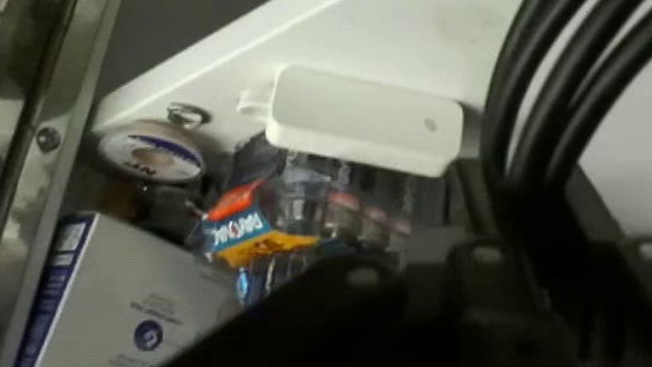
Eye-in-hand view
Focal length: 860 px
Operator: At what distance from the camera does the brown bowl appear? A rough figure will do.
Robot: I'd need a view that shows the brown bowl, and this one doesn't.
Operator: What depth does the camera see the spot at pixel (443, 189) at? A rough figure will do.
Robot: About 36 cm
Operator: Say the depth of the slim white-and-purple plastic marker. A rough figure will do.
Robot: I can't spot any slim white-and-purple plastic marker.
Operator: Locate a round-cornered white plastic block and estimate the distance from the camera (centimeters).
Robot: (364, 120), 31 cm
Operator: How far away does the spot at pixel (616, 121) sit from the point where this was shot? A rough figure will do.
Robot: About 31 cm
